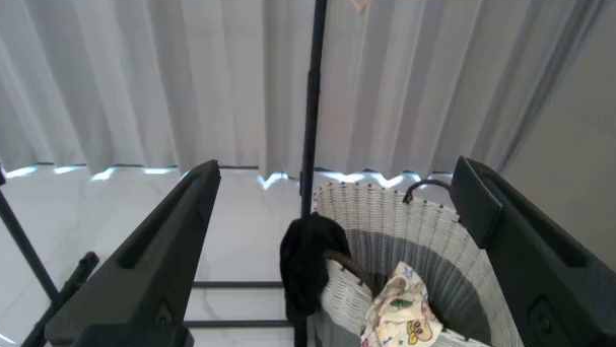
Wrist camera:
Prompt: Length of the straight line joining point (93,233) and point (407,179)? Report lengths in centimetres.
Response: ~133 cm

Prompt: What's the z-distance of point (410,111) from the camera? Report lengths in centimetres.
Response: ~139 cm

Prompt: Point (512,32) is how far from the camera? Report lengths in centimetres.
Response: ~116 cm

